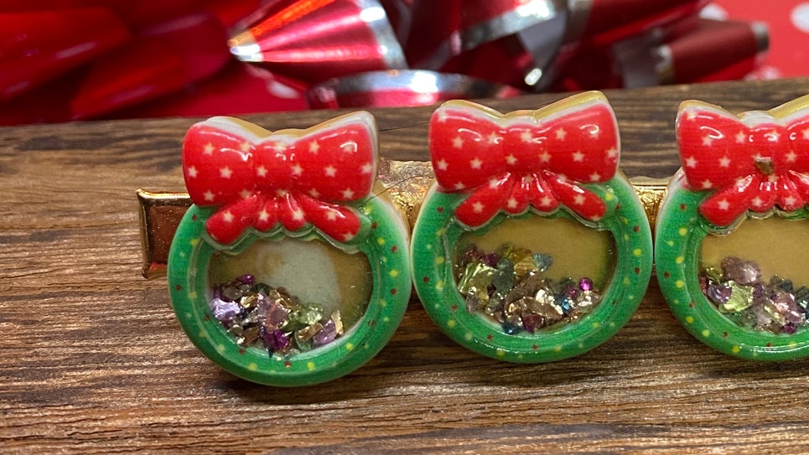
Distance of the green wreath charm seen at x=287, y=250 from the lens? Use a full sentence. The camera is separated from the green wreath charm seen at x=287, y=250 by 0.205 m.
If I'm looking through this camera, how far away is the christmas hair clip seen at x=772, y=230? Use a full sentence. The christmas hair clip seen at x=772, y=230 is at a depth of 0.208 m.
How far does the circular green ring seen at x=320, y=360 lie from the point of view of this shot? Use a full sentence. The distance between the lens and the circular green ring seen at x=320, y=360 is 0.204 m.
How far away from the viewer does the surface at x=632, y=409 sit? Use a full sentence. From the viewpoint of this photo, the surface at x=632, y=409 is 0.205 m away.
